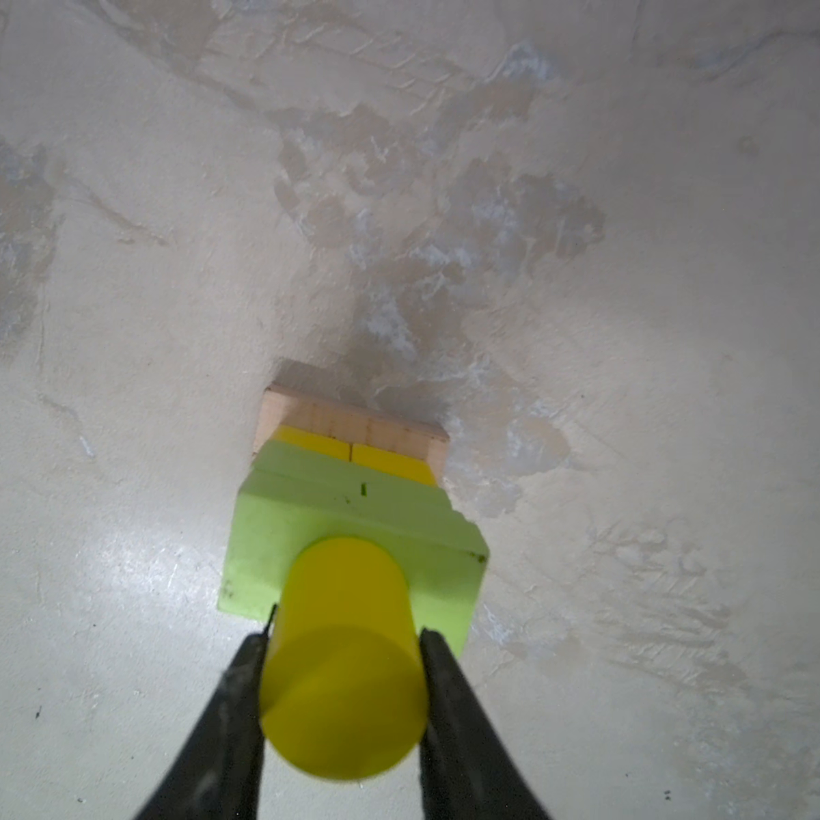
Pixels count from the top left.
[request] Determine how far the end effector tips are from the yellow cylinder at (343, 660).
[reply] 1.8 centimeters
